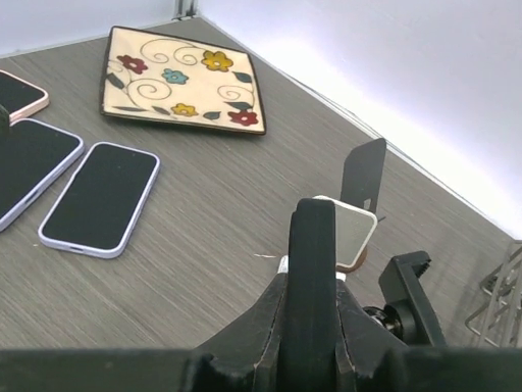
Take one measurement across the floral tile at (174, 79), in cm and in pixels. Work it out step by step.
Actual size: about 20.8 cm
Endpoints: (105, 69), (258, 92)
Size in pixels = sqrt((258 - 105)^2 + (92 - 69)^2) = 155 px
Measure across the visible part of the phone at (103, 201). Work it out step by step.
Actual size: about 8.0 cm
Endpoints: (66, 185), (138, 217)
Size in pixels = sqrt((138 - 66)^2 + (217 - 185)^2) = 79 px
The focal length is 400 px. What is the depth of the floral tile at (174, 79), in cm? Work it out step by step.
Distance from the camera = focal length * actual size / size in pixels = 400 * 20.8 / 155 = 53.7 cm
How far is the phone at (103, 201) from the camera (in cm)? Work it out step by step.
Distance from the camera = focal length * actual size / size in pixels = 400 * 8.0 / 79 = 40.5 cm
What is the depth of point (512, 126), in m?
0.586
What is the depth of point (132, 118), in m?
0.504
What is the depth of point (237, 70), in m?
0.630
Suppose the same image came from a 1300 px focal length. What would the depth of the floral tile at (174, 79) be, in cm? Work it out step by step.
Distance from the camera = focal length * actual size / size in pixels = 1300 * 20.8 / 155 = 174.5 cm
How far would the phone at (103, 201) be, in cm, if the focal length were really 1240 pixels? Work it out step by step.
Distance from the camera = focal length * actual size / size in pixels = 1240 * 8.0 / 79 = 125.6 cm
